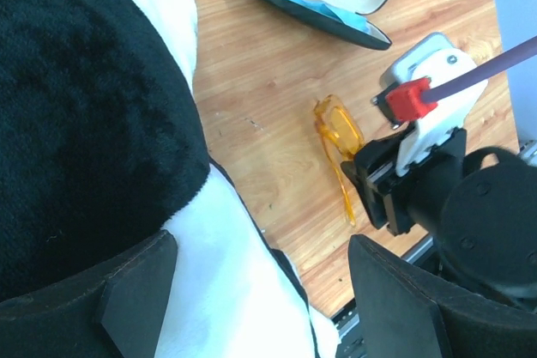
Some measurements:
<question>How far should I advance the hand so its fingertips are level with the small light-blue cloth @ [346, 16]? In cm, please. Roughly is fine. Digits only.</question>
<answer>27</answer>
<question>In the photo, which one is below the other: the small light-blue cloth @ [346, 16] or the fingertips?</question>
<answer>the fingertips</answer>
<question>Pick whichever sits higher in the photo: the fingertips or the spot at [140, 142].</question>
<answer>the spot at [140, 142]</answer>
